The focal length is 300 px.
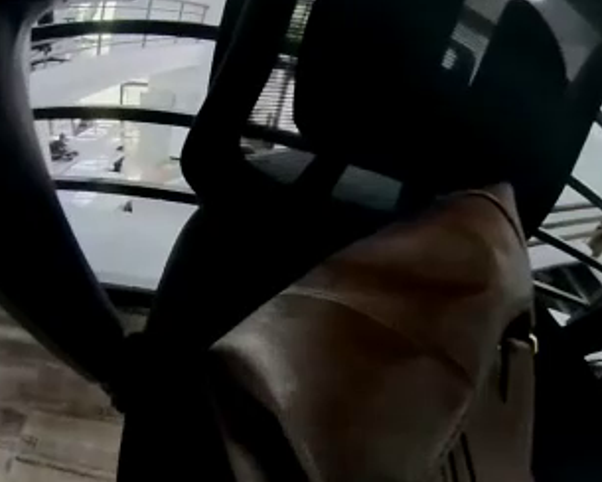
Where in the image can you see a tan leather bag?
[385, 354]

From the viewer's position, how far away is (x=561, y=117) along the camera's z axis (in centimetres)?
30.1

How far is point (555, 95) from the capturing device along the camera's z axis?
0.958ft

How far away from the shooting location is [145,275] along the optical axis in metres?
0.754

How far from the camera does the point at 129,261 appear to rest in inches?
30.77

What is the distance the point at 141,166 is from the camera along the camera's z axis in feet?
2.536

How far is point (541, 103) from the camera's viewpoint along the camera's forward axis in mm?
298

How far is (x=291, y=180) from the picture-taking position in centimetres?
34.0

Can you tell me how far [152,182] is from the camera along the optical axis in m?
0.753
